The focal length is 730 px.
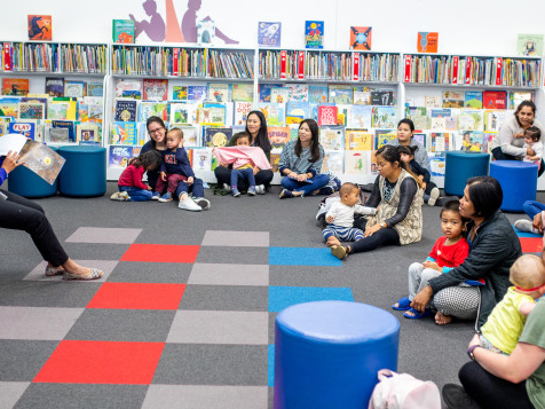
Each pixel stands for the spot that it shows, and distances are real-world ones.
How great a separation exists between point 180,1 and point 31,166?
3.05 meters

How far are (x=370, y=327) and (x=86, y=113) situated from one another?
22.6ft

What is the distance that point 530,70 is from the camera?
8647mm

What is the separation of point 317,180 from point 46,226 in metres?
4.12

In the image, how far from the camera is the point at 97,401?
10.1 ft

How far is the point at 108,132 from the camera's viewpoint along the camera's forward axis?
28.7 feet

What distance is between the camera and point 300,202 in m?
7.88

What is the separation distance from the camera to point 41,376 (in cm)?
334

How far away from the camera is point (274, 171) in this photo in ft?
28.8

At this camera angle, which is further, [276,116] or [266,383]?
[276,116]

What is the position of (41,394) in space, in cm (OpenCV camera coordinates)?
(-97, 80, 315)

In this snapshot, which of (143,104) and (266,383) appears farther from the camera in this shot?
(143,104)

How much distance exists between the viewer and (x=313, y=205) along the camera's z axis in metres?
7.67

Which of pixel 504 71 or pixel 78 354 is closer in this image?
pixel 78 354

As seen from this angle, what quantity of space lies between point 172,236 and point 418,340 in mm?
2833

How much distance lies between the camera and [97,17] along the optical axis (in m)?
8.77

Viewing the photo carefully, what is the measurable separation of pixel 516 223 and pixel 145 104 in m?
4.59

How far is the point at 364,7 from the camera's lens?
8.73m

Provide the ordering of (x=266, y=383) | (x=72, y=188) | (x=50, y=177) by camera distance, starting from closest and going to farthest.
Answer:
(x=266, y=383), (x=50, y=177), (x=72, y=188)

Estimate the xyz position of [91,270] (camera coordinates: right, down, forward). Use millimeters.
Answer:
(-1187, 435, 4864)

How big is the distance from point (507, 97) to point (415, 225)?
376cm

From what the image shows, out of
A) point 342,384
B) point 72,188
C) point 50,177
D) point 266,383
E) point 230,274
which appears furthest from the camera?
point 72,188

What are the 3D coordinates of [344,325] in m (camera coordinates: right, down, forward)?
(0.26, 0.44, 2.67)
